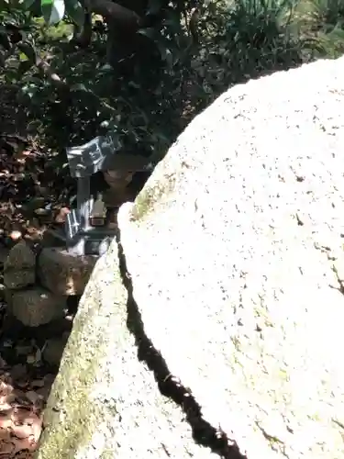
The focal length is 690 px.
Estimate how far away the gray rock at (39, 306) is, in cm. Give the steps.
Endpoints: (7, 306), (66, 299)
Physical size ~ 24.5 cm
Apparent size = sqrt((66 - 7)**2 + (306 - 299)**2) = 59 px
Depth = focal length * physical size / apparent size = 690 * 24.5 / 59 = 286.5 cm
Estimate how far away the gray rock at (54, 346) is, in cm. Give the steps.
Endpoints: (64, 332), (53, 366)
Physical size ~ 14.8 cm
Apparent size = sqrt((64 - 53)**2 + (366 - 332)**2) = 36 px
Depth = focal length * physical size / apparent size = 690 * 14.8 / 36 = 283.7 cm
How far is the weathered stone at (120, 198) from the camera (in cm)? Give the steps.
Endpoints: (102, 197), (135, 196)
Physical size ~ 12.9 cm
Apparent size = sqrt((135 - 102)**2 + (197 - 196)**2) = 33 px
Depth = focal length * physical size / apparent size = 690 * 12.9 / 33 = 269.7 cm
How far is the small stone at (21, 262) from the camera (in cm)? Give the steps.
Endpoints: (20, 241), (19, 289)
Physical size ~ 19.6 cm
Apparent size = sqrt((20 - 19)**2 + (289 - 241)**2) = 48 px
Depth = focal length * physical size / apparent size = 690 * 19.6 / 48 = 281.8 cm
